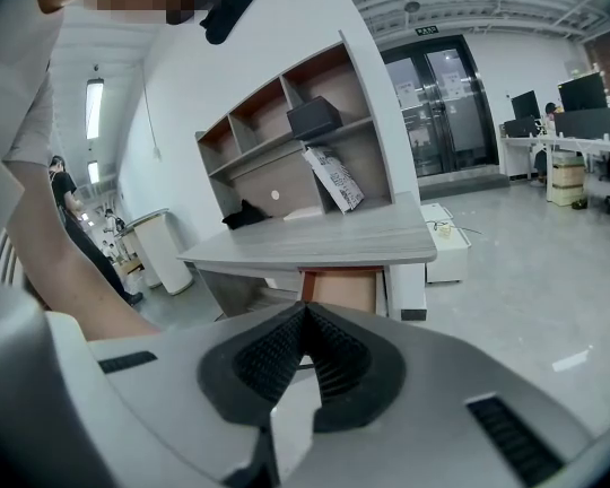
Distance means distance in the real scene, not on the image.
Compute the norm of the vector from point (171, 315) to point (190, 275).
0.52 meters

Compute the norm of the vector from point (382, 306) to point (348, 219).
0.28 meters

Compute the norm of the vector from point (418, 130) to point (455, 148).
0.81 meters

